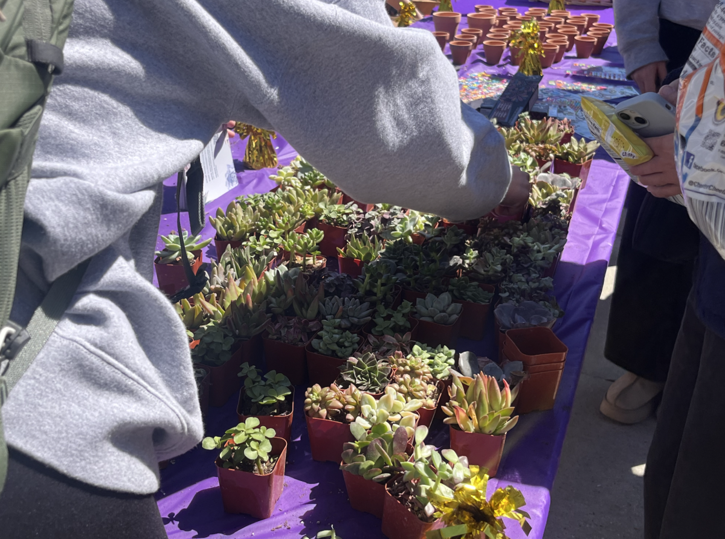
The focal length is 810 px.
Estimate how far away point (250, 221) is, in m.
1.54
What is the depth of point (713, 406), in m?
0.91
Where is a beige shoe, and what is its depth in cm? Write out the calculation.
Pixel: (630, 399)
Opposite edges: (602, 412), (663, 384)
Size in the image = √((663 − 602)² + (412 − 384)²) = 67 px
Real size ≈ 12.2 cm
Distance from the camera = focal length × real size ÷ size in the image = 810 × 12.2 ÷ 67 = 147.5 cm
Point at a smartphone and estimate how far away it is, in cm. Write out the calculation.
Pixel: (647, 114)
Opposite edges: (615, 107), (674, 121)
Size in the image = √((674 − 615)² + (121 − 107)²) = 61 px
Real size ≈ 7.1 cm
Distance from the camera = focal length × real size ÷ size in the image = 810 × 7.1 ÷ 61 = 94.3 cm
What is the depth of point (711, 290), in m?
0.89
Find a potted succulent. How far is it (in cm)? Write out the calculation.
Pixel: (479, 419)
Opposite edges: (475, 376), (490, 476)
Size in the image = √((490 − 475)² + (476 − 376)²) = 101 px
Real size ≈ 13.3 cm
Distance from the camera = focal length × real size ÷ size in the image = 810 × 13.3 ÷ 101 = 106.7 cm
